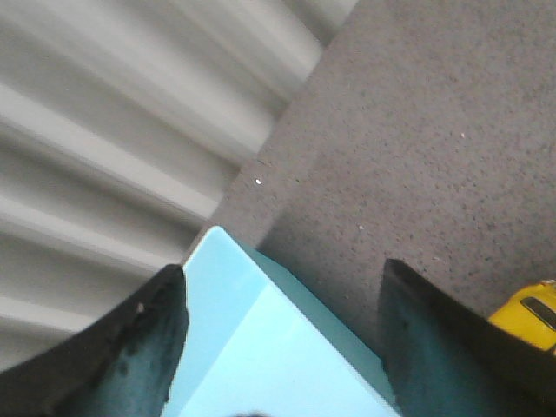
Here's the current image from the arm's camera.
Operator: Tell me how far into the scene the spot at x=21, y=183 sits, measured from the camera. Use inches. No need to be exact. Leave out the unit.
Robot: 18
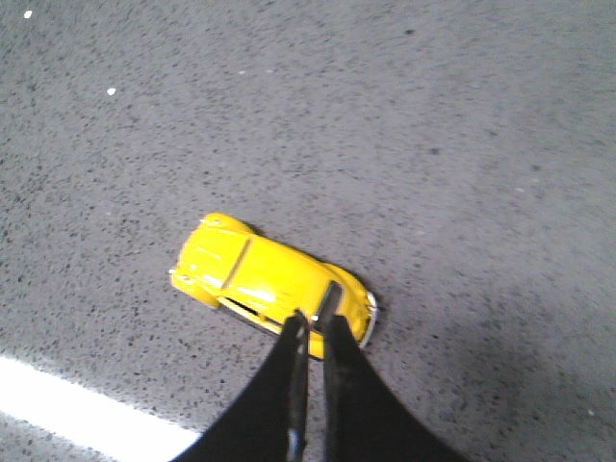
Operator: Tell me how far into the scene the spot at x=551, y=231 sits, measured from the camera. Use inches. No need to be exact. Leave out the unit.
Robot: 11
